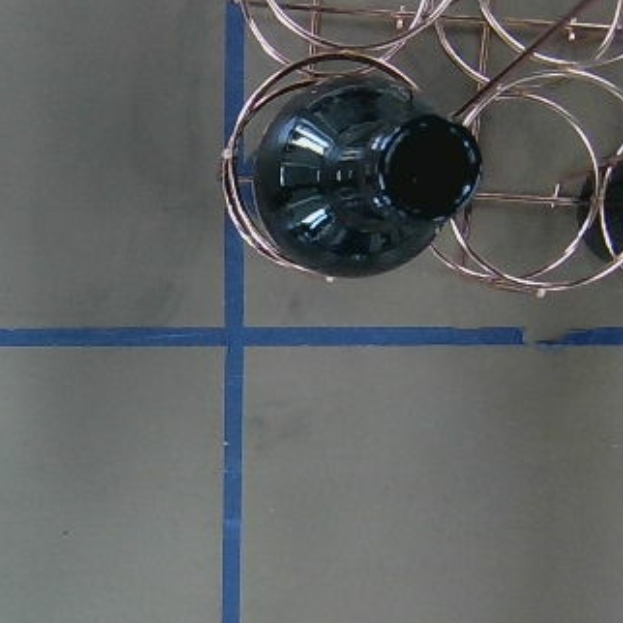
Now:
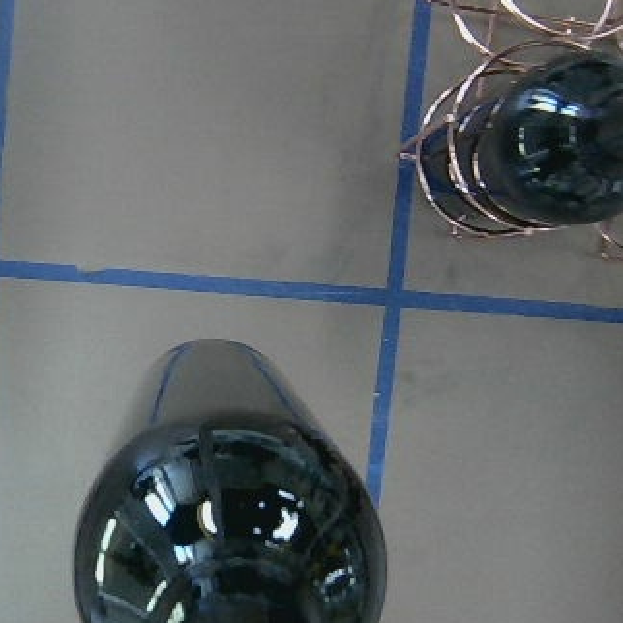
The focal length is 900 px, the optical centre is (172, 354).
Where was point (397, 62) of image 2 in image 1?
[213, 74]
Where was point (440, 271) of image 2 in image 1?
[283, 303]
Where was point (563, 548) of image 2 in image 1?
[447, 593]
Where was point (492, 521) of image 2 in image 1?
[365, 570]
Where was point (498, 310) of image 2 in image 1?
[350, 340]
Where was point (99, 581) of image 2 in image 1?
moved
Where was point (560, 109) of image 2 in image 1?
[316, 146]
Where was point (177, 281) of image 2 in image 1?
out of view
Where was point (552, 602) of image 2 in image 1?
out of view
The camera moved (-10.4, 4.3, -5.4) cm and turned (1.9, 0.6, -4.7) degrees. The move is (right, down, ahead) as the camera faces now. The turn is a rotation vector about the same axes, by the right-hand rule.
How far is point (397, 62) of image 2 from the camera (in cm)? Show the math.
In image 1: (213, 74)
Lens distortion: small
Without the rotation = (213, 74) rotated by (-1.9, -0.6, 4.7) degrees = (225, 110)
Disparity in x = 225 - 397 = -172 px
Pixels from centre = 225 - 172 = 53 px
Depth = (focal length * move right - pixels from centre * move ahead) / disparity = (900 * (-10.4) - 53 * (-5.4)) / (-172) = (-9360 - (-286.2)) / (-172) = -9073.8 / (-172) = 52.8 cm
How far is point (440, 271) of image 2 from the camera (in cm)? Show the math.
In image 1: (283, 303)
Lens distortion: small
Without the rotation = (283, 303) rotated by (-1.9, -0.6, 4.7) degrees = (276, 342)
Disparity in x = 276 - 440 = -164 px
Pixels from centre = 276 - 172 = 104 px
Depth = (focal length * move right - pixels from centre * move ahead) / disparity = (900 * (-10.4) - 104 * (-5.4)) / (-164) = (-9360 - (-561.6)) / (-164) = -8798.4 / (-164) = 53.6 cm
